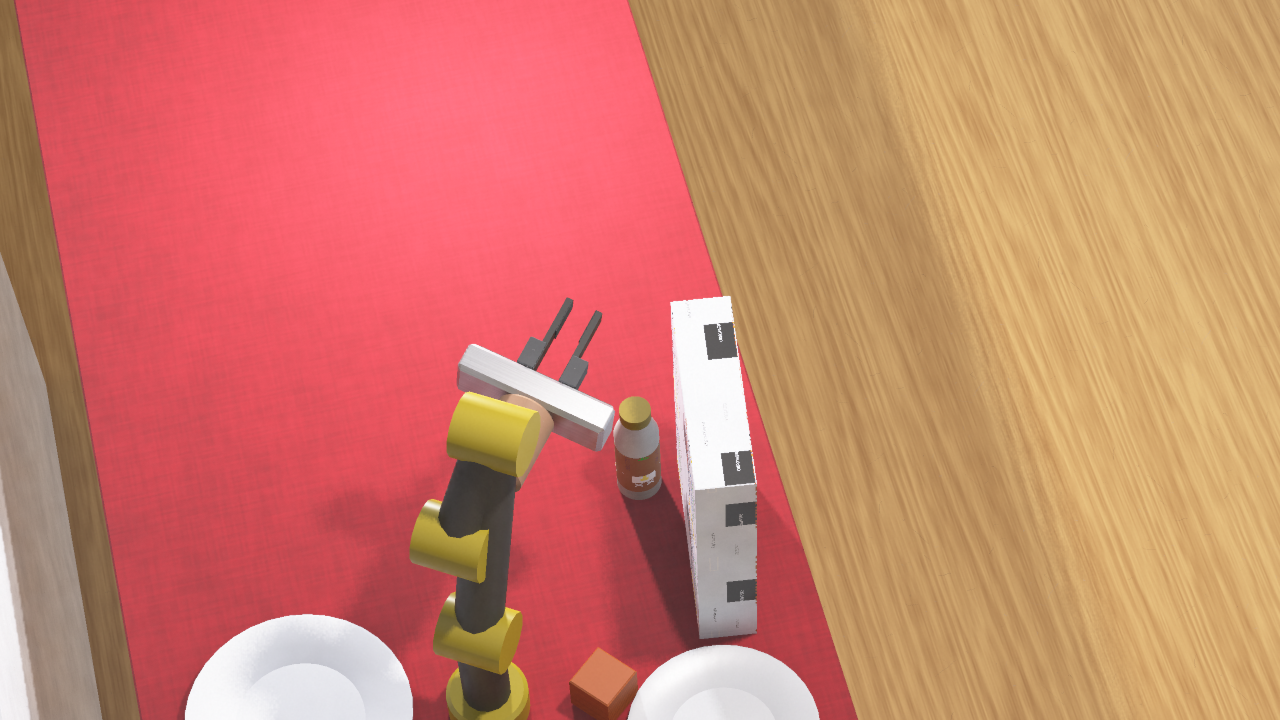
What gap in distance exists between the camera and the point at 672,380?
3.105 m

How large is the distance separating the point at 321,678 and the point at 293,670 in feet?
0.092

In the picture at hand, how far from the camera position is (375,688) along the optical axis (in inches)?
114.75

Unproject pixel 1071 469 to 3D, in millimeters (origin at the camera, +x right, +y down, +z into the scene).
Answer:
(546, 138, 3969)

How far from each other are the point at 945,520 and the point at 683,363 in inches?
47.58

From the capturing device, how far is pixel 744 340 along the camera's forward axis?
409.3 cm

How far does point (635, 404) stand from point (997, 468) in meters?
1.134

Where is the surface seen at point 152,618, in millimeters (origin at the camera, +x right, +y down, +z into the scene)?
(-462, 245, 2975)

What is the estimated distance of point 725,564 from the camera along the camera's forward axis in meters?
2.831

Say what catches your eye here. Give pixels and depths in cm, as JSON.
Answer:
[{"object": "cube", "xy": [603, 686], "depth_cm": 286.9}, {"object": "bottle", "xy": [637, 450], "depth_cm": 295.6}]

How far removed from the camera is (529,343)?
2.806 m

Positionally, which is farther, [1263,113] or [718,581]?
[1263,113]

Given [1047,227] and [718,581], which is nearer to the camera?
[718,581]

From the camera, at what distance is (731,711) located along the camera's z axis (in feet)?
9.501

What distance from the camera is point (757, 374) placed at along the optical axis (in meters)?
4.063

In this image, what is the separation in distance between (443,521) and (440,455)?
380 mm

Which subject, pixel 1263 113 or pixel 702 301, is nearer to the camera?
pixel 702 301

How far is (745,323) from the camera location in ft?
13.478
